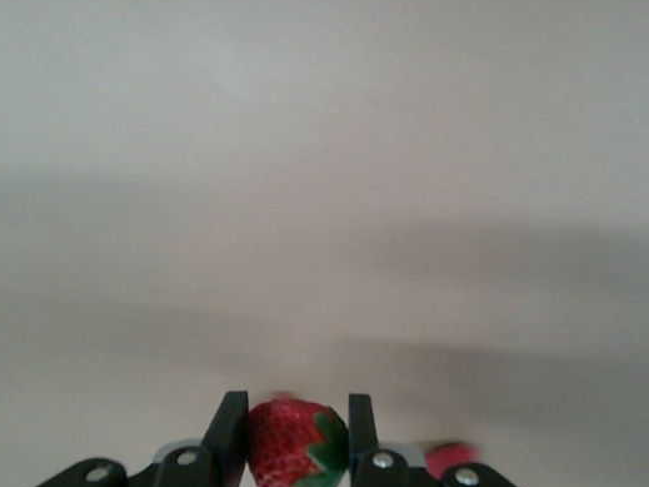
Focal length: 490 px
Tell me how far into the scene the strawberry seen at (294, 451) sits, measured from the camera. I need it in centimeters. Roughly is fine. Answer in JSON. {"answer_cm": 14}
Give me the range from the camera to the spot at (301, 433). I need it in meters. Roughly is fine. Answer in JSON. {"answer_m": 0.14}
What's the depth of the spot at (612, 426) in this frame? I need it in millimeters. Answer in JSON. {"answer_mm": 261}
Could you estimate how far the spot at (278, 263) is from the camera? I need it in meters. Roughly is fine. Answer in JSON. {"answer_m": 0.27}
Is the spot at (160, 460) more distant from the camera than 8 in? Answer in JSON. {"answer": false}
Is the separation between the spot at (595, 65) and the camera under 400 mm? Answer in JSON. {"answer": true}
